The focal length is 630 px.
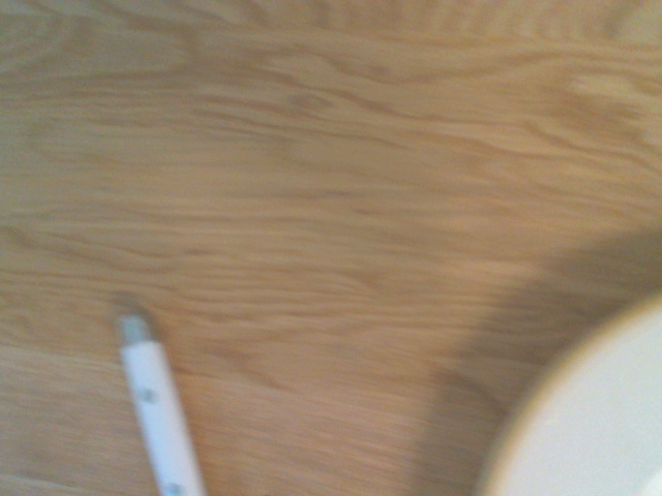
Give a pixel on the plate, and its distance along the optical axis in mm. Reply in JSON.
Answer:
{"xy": [591, 434], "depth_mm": 204}

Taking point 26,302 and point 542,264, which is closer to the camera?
point 542,264

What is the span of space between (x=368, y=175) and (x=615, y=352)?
0.366ft

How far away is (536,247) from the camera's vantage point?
0.785ft

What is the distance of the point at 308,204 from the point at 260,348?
6.2 centimetres

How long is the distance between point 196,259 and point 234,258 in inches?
0.65

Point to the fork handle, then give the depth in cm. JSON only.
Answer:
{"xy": [155, 408], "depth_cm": 23.9}

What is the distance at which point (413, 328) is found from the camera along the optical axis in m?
0.242

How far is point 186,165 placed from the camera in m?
0.269

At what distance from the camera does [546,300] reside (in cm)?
23.5

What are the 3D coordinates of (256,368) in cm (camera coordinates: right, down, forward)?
(-3.0, 5.0, 24.9)

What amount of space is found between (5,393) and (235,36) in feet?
0.592

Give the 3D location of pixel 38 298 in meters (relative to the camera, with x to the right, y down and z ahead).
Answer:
(-0.125, 0.024, 0.270)

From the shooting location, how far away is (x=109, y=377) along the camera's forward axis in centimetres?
25.8

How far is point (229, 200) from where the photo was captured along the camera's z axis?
0.263 metres

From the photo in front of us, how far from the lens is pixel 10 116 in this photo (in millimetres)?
288

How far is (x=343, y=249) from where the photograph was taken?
0.825ft
